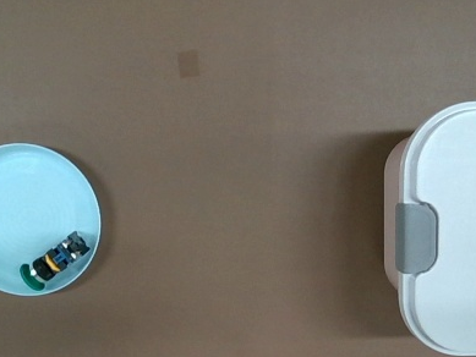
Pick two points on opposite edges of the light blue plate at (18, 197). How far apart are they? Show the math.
Physical size: about 18.3 cm
Edge pixels: (23, 144), (23, 295)
Apparent size = 295 - 144 = 151 px
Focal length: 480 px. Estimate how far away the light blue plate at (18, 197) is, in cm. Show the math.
Depth = focal length * physical size / apparent size = 480 * 18.3 / 151 = 58.2 cm
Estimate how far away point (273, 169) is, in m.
0.573
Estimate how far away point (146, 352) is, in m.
0.608
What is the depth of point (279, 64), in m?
0.555
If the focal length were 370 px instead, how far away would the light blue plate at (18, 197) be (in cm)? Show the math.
Depth = focal length * physical size / apparent size = 370 * 18.3 / 151 = 44.8 cm
